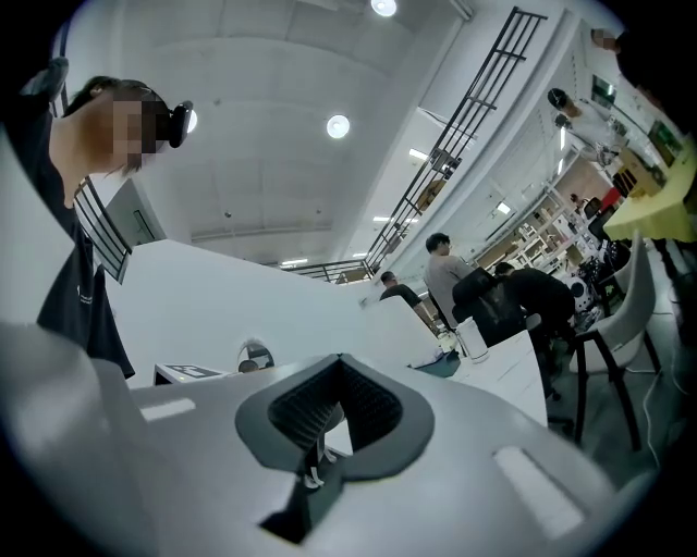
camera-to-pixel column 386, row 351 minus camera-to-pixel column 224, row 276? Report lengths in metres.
-1.81 m
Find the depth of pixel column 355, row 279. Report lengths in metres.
5.14 m
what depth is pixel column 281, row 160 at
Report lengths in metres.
3.49 m
